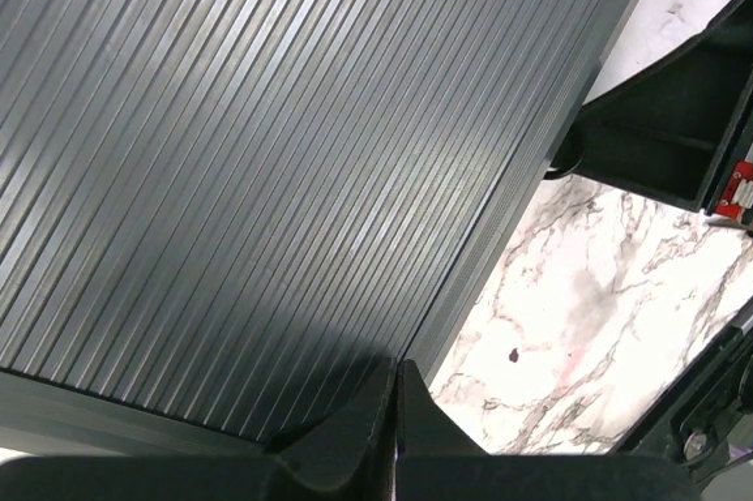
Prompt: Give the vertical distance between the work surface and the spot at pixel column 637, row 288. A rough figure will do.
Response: Its height is 0 centimetres.

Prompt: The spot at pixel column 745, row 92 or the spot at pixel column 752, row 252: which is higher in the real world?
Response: It's the spot at pixel column 745, row 92.

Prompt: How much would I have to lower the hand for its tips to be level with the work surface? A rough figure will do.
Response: The drop is 11 centimetres.

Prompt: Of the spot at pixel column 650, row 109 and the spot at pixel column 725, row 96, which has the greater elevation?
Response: It's the spot at pixel column 725, row 96.

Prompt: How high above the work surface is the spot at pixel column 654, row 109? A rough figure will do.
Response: It's 9 centimetres up.

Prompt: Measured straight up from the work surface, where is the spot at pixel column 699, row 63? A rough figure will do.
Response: Its height is 10 centimetres.

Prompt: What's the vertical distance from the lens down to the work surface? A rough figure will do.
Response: The camera is at 23 centimetres.

